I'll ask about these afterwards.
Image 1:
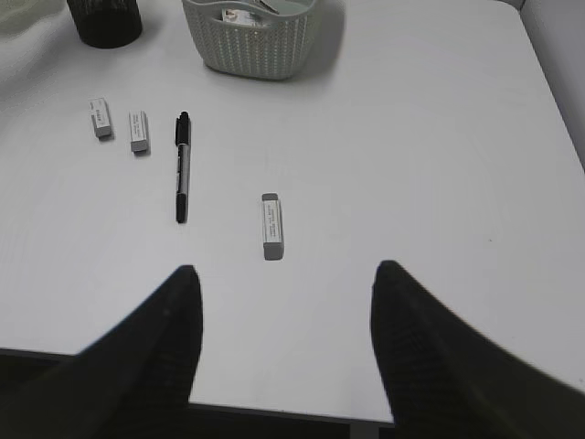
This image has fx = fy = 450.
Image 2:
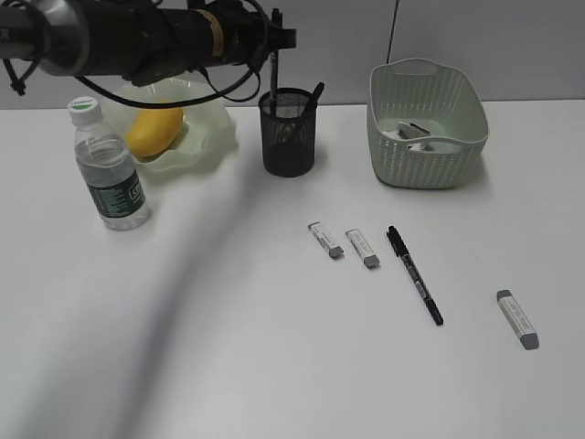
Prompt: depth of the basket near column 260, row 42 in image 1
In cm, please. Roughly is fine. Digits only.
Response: 47

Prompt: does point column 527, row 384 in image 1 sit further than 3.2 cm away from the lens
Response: yes

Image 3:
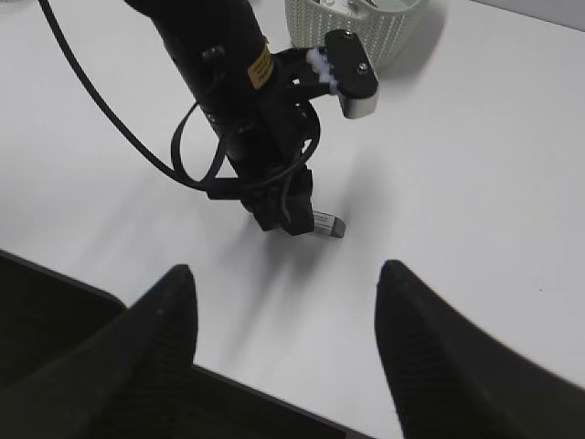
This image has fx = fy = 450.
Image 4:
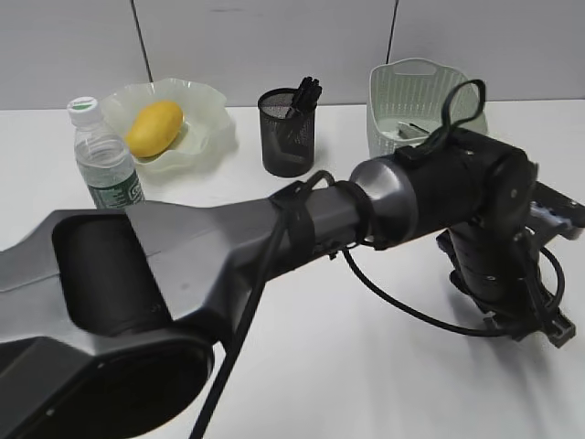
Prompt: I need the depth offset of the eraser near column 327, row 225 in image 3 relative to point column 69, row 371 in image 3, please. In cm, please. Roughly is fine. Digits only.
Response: 31

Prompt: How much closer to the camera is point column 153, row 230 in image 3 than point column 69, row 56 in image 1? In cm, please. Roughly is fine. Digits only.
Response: 16

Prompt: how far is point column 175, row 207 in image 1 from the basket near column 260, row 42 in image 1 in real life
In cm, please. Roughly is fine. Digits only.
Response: 20

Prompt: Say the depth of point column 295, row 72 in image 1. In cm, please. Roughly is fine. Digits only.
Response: 52

